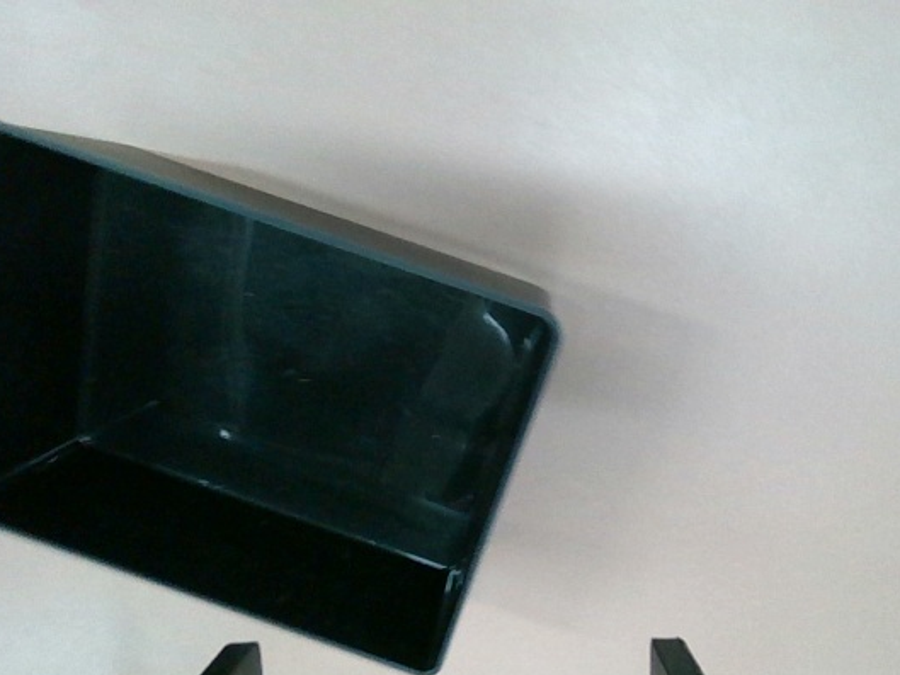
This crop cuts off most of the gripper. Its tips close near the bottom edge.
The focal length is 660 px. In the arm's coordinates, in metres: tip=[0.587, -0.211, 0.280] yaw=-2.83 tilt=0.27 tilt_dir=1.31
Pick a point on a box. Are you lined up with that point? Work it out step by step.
Box: pixel (22, 325)
Going straight down, the gripper lands at: (543, 359)
Gap right in the image ≈ -0.323 m
Gap up in the image ≈ 0.027 m
Image right, in the arm's axes = (cos(yaw), sin(yaw)) = (cos(-2.83), sin(-2.83)) = (-0.952, -0.307)
Image up, in the arm's axes = (-sin(yaw), cos(yaw)) = (0.307, -0.952)
Move = gap right × image right + gap up × image up = -0.323 × (-0.952, -0.307) + 0.027 × (0.307, -0.952) = (0.316, 0.073) m
Target = tip + move = (0.587, -0.211) + (0.316, 0.073) = (0.903, -0.138) m
Distance to move = √(0.316² + 0.073²) = 0.324 m
Lined up (within 0.02 m)? 0.324 ≥ 0.02, so no
